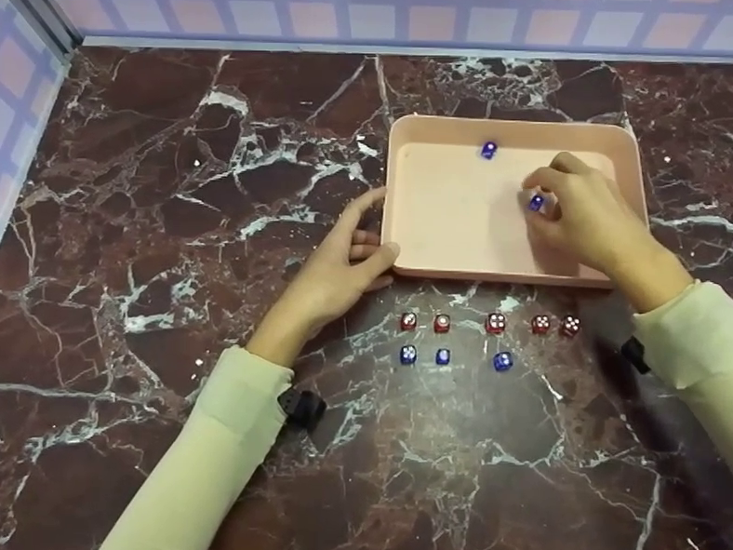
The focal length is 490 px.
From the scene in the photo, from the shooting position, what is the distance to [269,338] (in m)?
0.396

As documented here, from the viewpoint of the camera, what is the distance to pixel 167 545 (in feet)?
1.140

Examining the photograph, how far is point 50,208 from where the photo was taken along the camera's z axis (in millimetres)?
570

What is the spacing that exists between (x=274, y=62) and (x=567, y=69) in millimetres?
379

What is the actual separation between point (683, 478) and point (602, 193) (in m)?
0.269

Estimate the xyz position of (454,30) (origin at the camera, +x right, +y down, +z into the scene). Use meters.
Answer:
(0.117, -0.323, 0.636)

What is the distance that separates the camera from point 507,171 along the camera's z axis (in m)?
0.556

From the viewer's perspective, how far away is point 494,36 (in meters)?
0.634

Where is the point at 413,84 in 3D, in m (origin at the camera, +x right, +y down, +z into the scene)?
(0.060, -0.242, 0.614)

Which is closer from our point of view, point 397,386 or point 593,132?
point 397,386

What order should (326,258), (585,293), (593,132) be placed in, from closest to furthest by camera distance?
(326,258) < (585,293) < (593,132)

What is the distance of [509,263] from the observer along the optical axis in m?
0.515

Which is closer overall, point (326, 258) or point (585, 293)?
point (326, 258)

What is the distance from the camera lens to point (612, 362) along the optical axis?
0.477 meters

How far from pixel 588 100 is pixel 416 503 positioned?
0.505 metres

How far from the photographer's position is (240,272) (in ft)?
1.742

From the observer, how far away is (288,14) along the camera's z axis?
63.4 cm

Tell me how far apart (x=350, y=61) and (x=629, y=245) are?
0.422 metres

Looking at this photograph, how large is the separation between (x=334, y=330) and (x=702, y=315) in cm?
32.0

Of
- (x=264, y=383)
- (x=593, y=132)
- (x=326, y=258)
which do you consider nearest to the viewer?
(x=264, y=383)

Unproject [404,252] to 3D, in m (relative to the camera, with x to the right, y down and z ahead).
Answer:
(0.042, -0.025, 0.525)

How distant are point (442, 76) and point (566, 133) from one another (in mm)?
172
